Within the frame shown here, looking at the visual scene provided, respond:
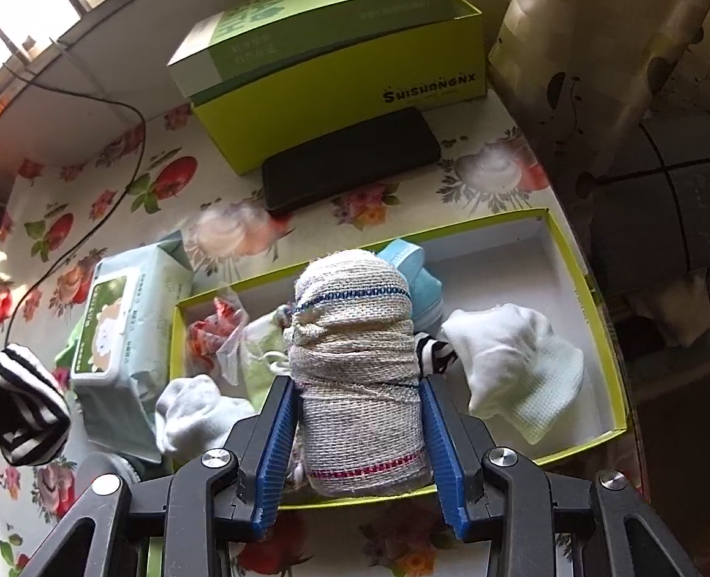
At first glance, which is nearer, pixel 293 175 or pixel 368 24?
pixel 368 24

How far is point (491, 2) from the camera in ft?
1.140

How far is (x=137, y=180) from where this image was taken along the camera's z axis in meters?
0.431

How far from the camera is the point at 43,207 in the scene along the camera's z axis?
466mm

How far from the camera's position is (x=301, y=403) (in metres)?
0.111

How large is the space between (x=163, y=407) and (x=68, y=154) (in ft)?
1.794

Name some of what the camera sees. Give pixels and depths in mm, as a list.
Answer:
- rolled beige woven cloth (356,362): 105 mm
- white sock (516,369): 180 mm
- box (611,356): 174 mm

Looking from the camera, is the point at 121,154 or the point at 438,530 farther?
the point at 121,154

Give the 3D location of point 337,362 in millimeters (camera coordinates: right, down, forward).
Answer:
(-5, 21, 105)

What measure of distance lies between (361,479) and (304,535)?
0.158 meters

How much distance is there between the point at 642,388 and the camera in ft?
1.448

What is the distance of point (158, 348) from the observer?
0.819ft

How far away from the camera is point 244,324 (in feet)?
0.809

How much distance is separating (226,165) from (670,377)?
70.4cm

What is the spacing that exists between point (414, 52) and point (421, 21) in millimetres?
31

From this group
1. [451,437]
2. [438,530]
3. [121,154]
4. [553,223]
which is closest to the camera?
[451,437]

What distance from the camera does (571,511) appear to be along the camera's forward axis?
6.1 centimetres

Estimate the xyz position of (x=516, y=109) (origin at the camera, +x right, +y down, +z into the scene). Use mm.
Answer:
(167, -185, 332)
